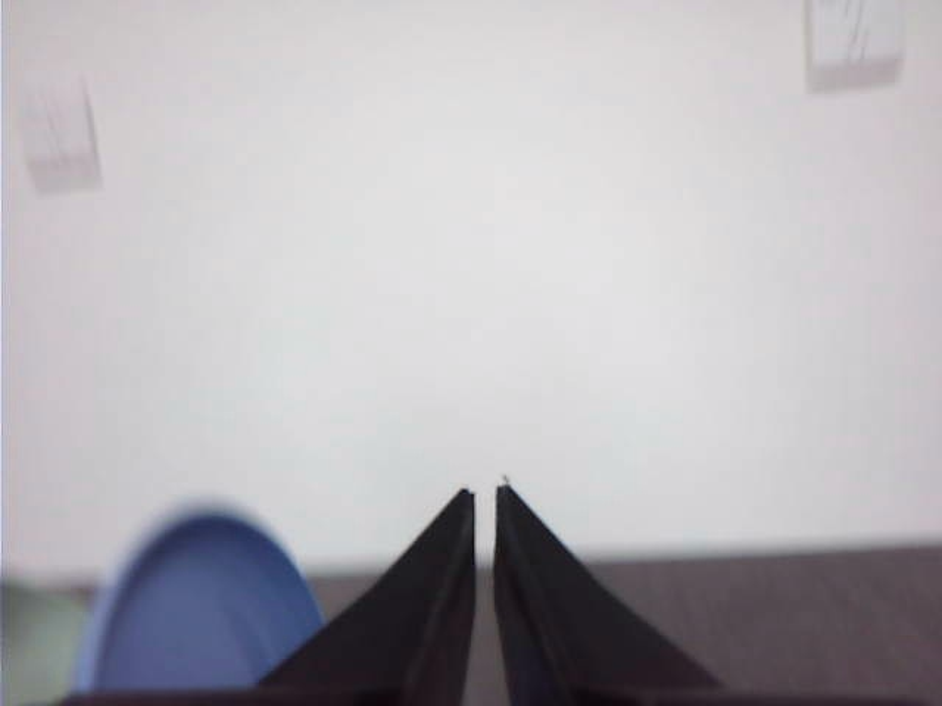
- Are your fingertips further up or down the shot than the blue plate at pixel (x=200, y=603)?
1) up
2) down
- 1) up
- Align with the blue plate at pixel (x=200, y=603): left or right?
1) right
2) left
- 2) left
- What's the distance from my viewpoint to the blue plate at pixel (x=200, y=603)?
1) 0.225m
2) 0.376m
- 2) 0.376m
